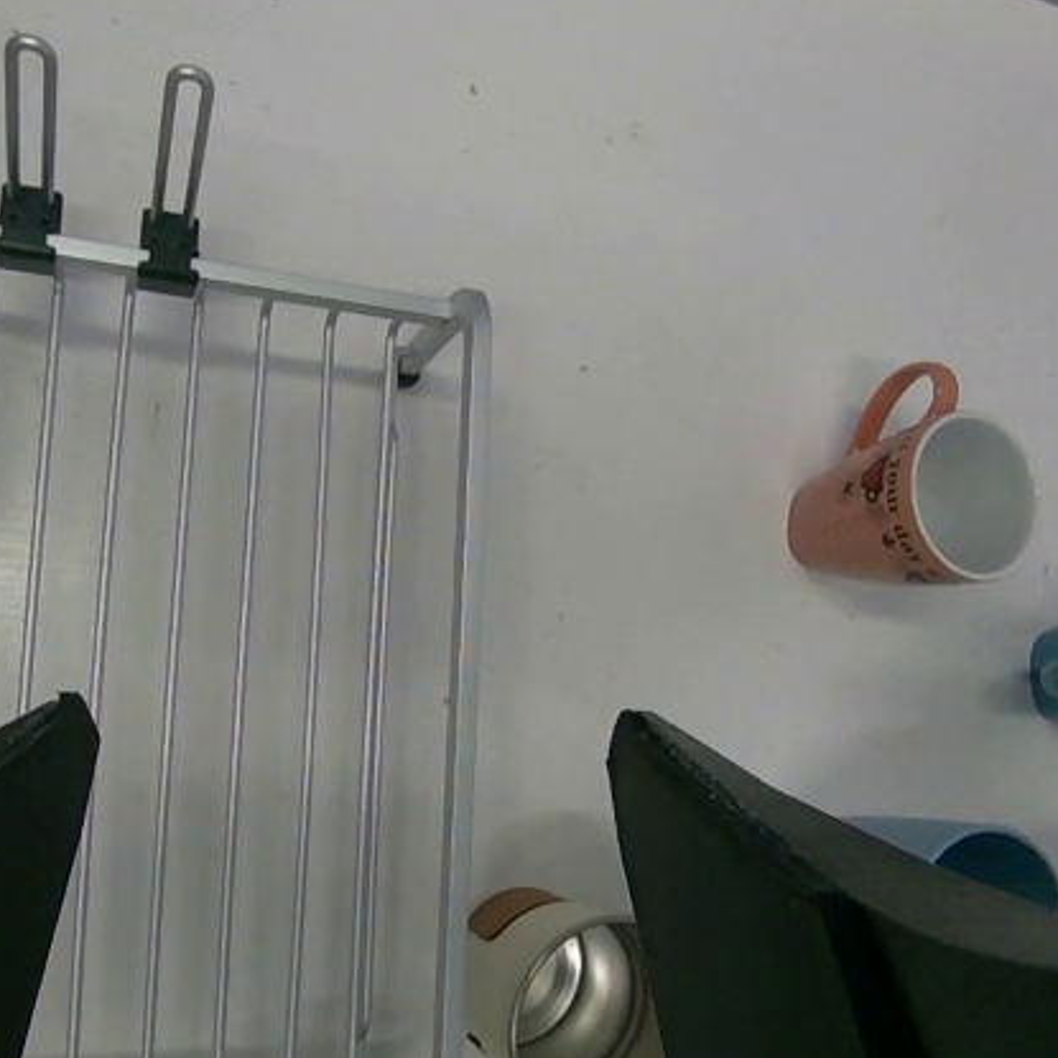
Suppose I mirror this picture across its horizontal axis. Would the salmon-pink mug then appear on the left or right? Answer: right
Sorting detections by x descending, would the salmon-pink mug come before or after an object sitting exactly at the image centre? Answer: before
